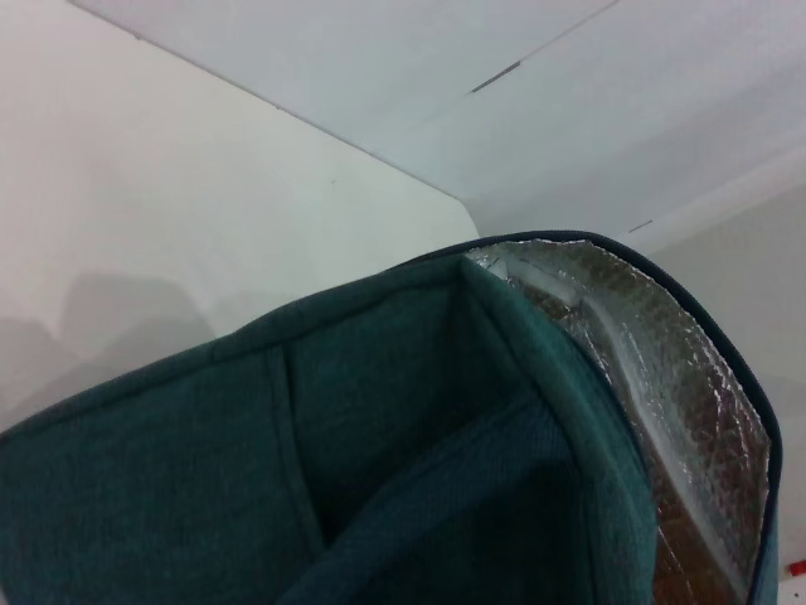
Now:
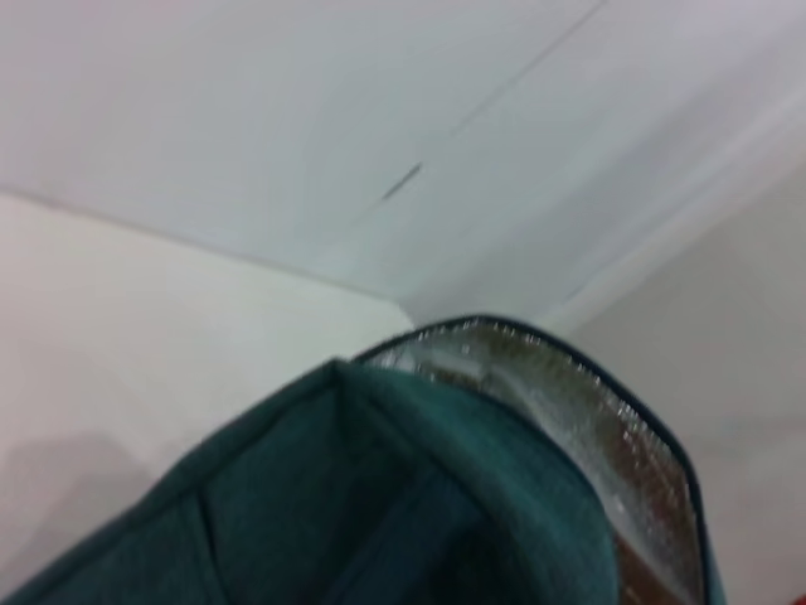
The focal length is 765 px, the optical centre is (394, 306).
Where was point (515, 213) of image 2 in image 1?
[607, 129]
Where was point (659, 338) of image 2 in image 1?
[719, 286]
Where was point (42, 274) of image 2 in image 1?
[123, 104]
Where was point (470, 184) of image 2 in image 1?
[569, 89]
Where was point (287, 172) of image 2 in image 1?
[384, 41]
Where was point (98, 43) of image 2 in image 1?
out of view
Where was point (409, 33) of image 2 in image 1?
out of view
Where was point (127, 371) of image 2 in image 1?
[195, 221]
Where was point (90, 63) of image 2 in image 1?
out of view
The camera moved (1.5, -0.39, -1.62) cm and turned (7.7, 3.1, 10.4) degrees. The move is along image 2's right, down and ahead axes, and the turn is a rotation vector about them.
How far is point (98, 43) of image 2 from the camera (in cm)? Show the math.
Match in image 1: out of view, so can't triangulate
Estimated depth ~ 35.1 cm
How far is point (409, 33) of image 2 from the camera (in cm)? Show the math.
Match in image 1: out of view, so can't triangulate
Estimated depth ~ 46.3 cm
